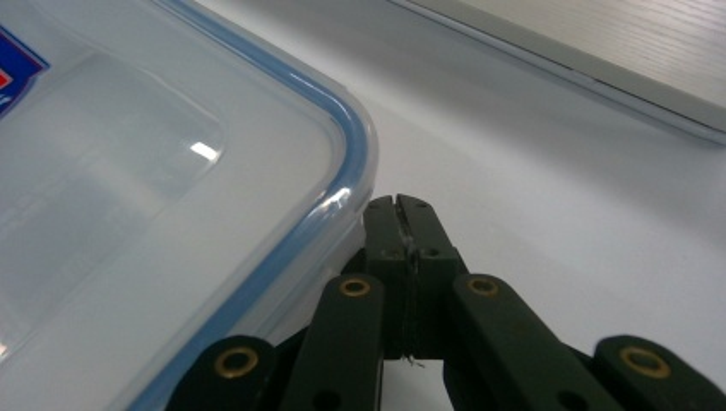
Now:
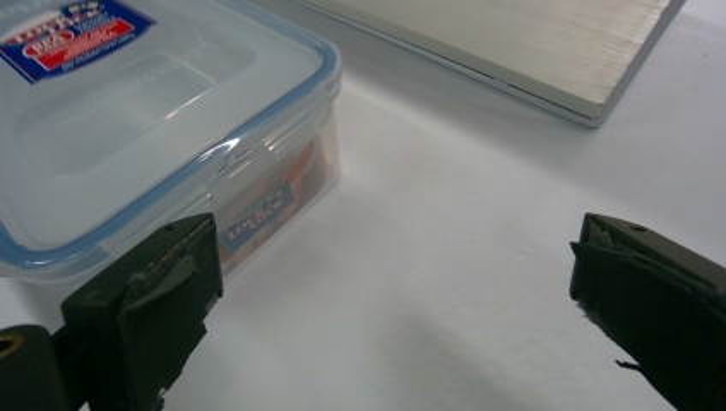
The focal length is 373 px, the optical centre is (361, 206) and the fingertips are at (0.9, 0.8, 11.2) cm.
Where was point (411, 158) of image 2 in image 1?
[465, 208]
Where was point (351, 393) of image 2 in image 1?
out of view
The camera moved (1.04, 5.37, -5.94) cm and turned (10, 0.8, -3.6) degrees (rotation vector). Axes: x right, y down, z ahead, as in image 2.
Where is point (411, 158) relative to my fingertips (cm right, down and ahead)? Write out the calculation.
In image 1: (465, 208)
Lens distortion: small
Corrected for the turn = (465, 208) rotated by (-10, -0.8, 3.6) degrees = (459, 280)
Disparity in y = 280 - 158 = 122 px
Pixels from centre = 280 - 206 = 74 px
Depth = (focal length * move down - pixels from centre * move ahead) / disparity = (373 * 5.37 - 74 * (-5.94)) / 122 = (2003.01 - (-439.56)) / 122 = 2442.57 / 122 = 20.0 cm
Right of the camera = (x - centre x) * depth / focal length = (411 - 361) * 20.0 / 373 = 2.7 cm
Down from the camera = (y - centre y) * depth / focal length = (158 - 206) * 20.0 / 373 = -2.6 cm
From the fingertips = (right, down, depth) - fingertips = (2.7, -2.6, 20.0) - (0.9, 0.8, 11.2) = (1.8, -3.4, 8.8) cm
If I closed now, would that point be between the fingertips? no
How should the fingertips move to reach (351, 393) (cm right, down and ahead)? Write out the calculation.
In image 1: out of view, so can't triangulate
Depth by eye: about 13.6 cm
Right of the camera = (x - centre x) * depth / focal length = (351 - 361) * 13.6 / 373 = -0.4 cm
Down from the camera = (y - centre y) * depth / focal length = (393 - 206) * 13.6 / 373 = 6.8 cm
From the fingertips = (right, down, depth) - fingertips = (-0.4, 6.8, 13.6) - (0.9, 0.8, 11.2) = (-1.3, 6.0, 2.4) cm
If I closed now, would that point be between the fingertips? no
